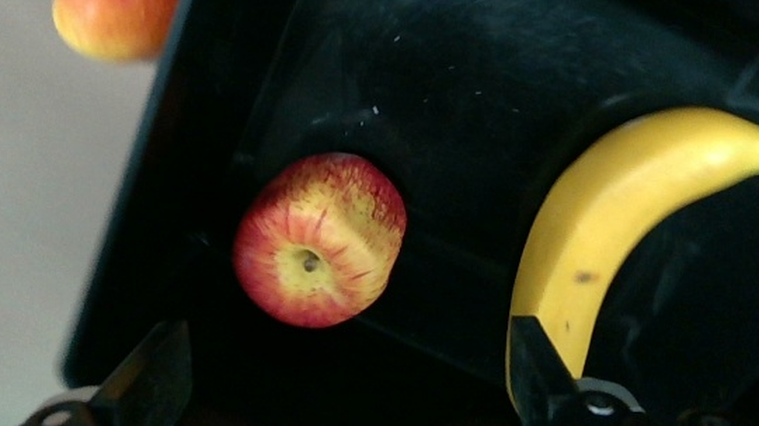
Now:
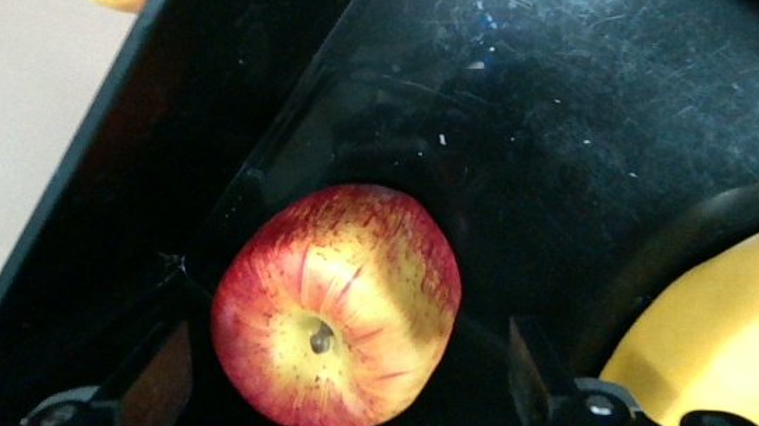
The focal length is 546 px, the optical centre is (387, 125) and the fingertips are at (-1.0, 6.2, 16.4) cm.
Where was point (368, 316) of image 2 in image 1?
[336, 240]
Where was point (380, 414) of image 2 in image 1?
[360, 303]
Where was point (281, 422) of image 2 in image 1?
[295, 323]
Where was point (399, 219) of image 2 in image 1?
[349, 173]
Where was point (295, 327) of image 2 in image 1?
[291, 258]
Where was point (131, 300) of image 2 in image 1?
[173, 268]
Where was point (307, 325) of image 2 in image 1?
[300, 255]
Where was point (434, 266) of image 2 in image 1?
[381, 201]
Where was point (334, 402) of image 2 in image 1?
[328, 302]
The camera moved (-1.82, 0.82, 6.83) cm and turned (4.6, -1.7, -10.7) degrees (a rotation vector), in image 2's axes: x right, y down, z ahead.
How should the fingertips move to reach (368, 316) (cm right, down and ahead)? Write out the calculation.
In image 1: (336, 240)
Lens distortion: small
Corrected for the turn = (336, 240) rotated by (-4.6, 1.7, 10.7) degrees = (326, 276)
Parallax in x = 326 - 368 = -42 px
Pixels from centre = 326 - 387 = -61 px
Depth = (focal length * move right - pixels from centre * move ahead) / parallax = (546 * (-1.82) - (-61) * 6.83) / (-42) = (-993.72 - (-416.63)) / (-42) = -577.09 / (-42) = 13.7 cm
Right of the camera = (x - centre x) * depth / focal length = (368 - 387) * 13.7 / 546 = -0.5 cm
Down from the camera = (y - centre y) * depth / focal length = (316 - 125) * 13.7 / 546 = 4.8 cm
From the fingertips = (right, down, depth) - fingertips = (-0.5, 4.8, 13.7) - (-1.0, 6.2, 16.4) = (0.5, -1.4, -2.7) cm
Would closing now pinch that exact spot? maybe
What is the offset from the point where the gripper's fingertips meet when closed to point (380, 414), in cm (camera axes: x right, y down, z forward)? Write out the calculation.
In image 1: (360, 303)
Lens distortion: small
Corrected for the turn = (360, 303) rotated by (-4.6, 1.7, 10.7) degrees = (338, 345)
Parallax in y = 345 - 414 = -69 px
Pixels from centre = 345 - 125 = 220 px
Depth = (focal length * move down - pixels from centre * move ahead) / parallax = (546 * 0.82 - 220 * 6.83) / (-69) = (447.72 - 1502.6) / (-69) = -1054.88 / (-69) = 15.3 cm
Right of the camera = (x - centre x) * depth / focal length = (380 - 387) * 15.3 / 546 = -0.2 cm
Down from the camera = (y - centre y) * depth / focal length = (414 - 125) * 15.3 / 546 = 8.1 cm
From the fingertips = (right, down, depth) - fingertips = (-0.2, 8.1, 15.3) - (-1.0, 6.2, 16.4) = (0.8, 1.9, -1.1) cm
Would closing now pinch that exact spot? no
